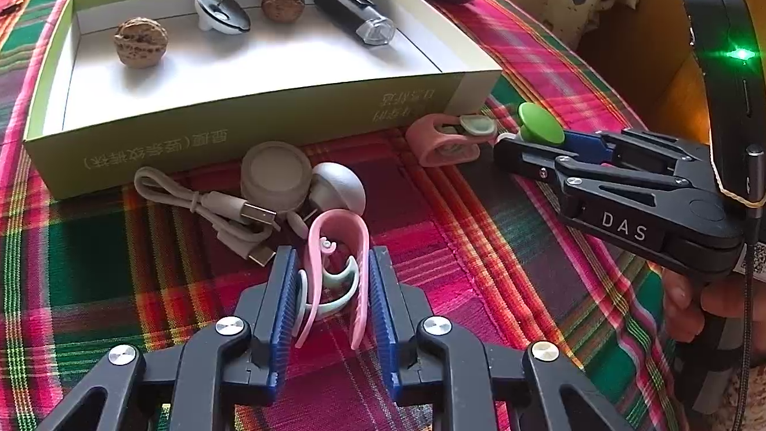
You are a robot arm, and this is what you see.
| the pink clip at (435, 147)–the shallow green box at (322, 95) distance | 2.3 in |
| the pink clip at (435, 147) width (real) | 1.0 in |
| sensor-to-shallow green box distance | 5.6 in |
